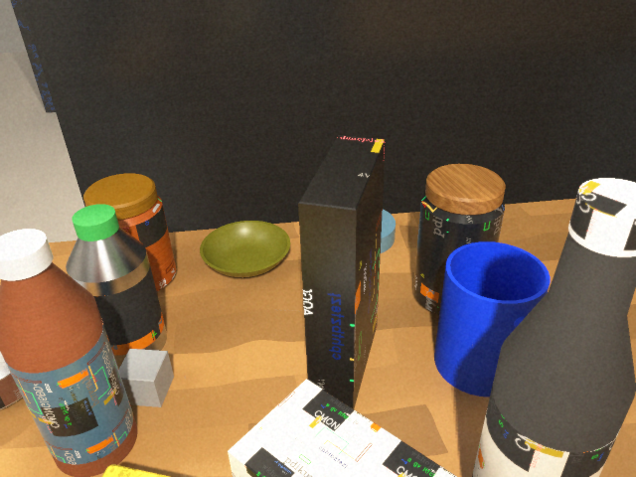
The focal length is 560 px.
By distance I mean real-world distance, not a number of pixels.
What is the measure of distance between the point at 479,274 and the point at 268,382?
0.610ft

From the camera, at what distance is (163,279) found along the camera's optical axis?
1.729ft

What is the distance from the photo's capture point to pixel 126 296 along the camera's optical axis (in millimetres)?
420

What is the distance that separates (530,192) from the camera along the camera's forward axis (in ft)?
3.312

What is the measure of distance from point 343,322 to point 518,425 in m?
0.132

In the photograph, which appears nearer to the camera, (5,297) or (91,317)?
(5,297)

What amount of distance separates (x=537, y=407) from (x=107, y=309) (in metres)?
0.307

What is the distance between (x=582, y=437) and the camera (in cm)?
24.8

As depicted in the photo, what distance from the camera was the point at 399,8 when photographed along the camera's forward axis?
2.636ft

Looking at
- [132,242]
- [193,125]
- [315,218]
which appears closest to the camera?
[315,218]

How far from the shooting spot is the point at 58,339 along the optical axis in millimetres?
312

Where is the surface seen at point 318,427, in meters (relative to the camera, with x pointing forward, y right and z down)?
(0.315, 0.000, 0.106)

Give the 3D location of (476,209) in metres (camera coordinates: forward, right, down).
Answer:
(0.427, 0.121, -0.022)

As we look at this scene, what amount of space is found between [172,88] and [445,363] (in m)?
0.600

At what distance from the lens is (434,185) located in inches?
17.41

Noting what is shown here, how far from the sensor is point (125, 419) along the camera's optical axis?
1.248ft

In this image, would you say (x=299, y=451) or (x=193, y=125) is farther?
(x=193, y=125)
